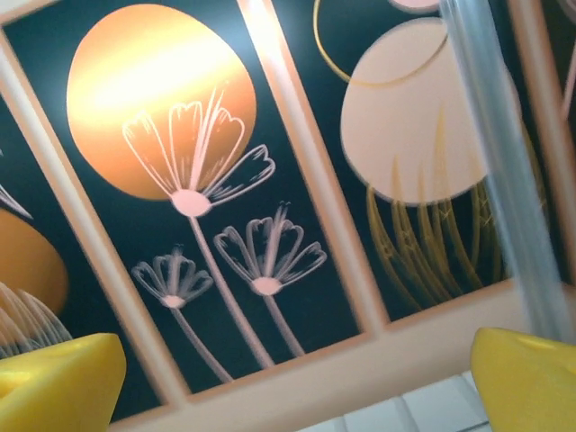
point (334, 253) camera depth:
21.5 inches
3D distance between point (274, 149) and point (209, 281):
8.8 inches
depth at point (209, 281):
21.7 inches
